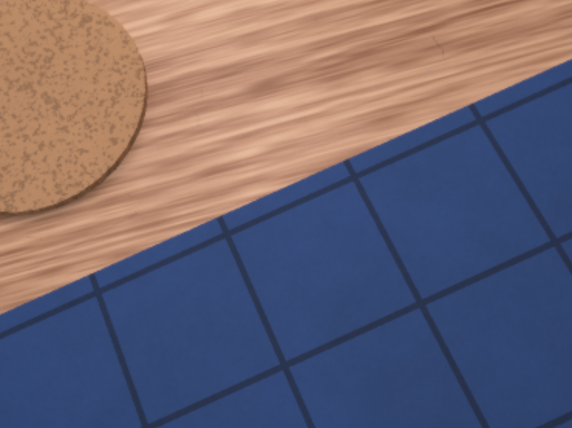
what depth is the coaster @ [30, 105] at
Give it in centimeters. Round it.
Roughly 25 centimeters from the viewpoint.

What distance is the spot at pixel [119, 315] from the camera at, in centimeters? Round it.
Depth: 22 centimeters.

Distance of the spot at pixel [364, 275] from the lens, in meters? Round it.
The camera is 0.22 meters from the spot at pixel [364, 275].

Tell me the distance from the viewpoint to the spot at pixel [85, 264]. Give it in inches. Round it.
It's 9 inches away.

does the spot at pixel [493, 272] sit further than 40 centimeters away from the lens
Nope.

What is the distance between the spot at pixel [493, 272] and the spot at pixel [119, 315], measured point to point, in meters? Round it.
I'd say 0.13 meters.

